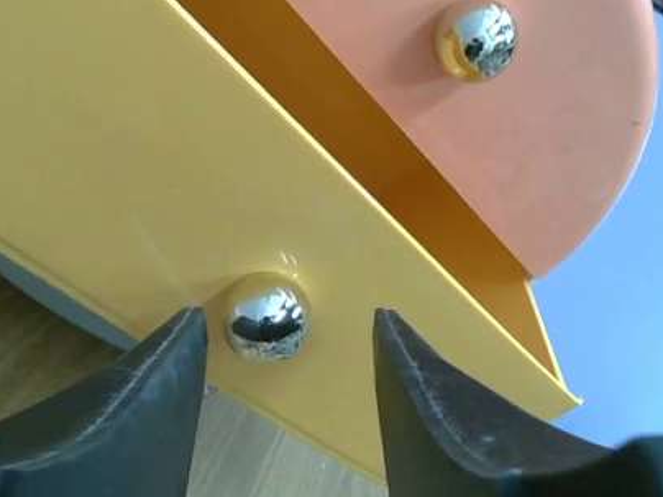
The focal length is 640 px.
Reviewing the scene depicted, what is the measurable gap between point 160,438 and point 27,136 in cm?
7.0

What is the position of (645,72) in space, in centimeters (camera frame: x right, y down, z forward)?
(9.4, -5.3, 19.3)

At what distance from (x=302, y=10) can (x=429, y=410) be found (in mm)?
123

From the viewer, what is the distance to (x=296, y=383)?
18.1 centimetres

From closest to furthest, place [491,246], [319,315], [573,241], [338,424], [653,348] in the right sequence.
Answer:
1. [319,315]
2. [338,424]
3. [573,241]
4. [491,246]
5. [653,348]

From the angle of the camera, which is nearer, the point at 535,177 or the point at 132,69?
the point at 132,69

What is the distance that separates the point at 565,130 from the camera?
0.204m

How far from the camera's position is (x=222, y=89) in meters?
0.133

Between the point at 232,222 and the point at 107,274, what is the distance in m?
0.033

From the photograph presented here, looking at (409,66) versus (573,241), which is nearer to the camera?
(409,66)

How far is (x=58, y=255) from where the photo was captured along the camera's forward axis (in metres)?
0.147

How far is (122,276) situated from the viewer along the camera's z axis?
0.154 metres

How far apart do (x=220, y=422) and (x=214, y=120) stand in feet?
0.751

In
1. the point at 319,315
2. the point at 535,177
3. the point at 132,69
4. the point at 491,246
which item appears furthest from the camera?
the point at 491,246

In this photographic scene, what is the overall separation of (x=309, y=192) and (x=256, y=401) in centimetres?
6.6

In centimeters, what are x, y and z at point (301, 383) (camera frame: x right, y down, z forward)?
(-0.9, 3.8, 18.2)

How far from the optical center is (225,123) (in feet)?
0.452

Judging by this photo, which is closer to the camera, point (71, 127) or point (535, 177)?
point (71, 127)

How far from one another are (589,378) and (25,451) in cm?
74.0

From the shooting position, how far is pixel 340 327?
0.569 feet

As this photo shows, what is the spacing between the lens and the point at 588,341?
706mm

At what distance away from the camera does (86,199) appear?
141 mm

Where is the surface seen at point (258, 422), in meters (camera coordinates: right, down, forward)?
(-0.041, 0.096, 0.355)
